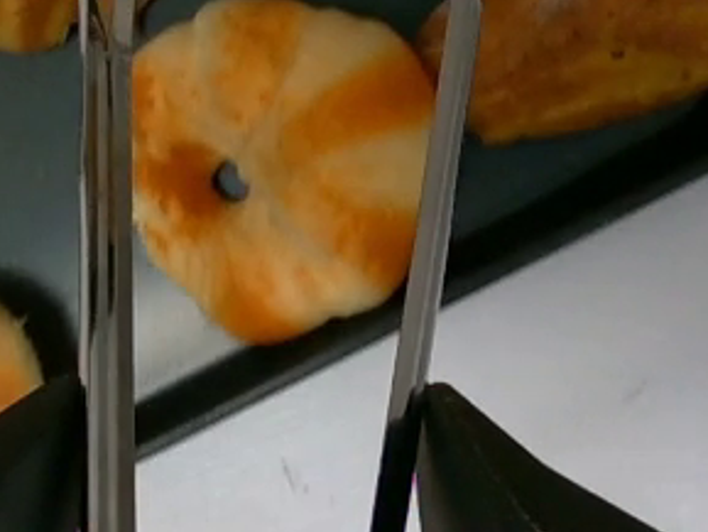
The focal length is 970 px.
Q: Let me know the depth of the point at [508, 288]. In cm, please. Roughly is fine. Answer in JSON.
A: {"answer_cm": 33}
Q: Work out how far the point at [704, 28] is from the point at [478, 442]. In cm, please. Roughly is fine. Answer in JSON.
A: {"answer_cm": 19}
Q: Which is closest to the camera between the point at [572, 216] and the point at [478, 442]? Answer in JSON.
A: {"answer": "point at [478, 442]"}
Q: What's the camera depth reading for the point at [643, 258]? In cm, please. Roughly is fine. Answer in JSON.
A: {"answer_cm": 33}
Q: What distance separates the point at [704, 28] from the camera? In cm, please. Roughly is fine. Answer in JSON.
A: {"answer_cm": 27}
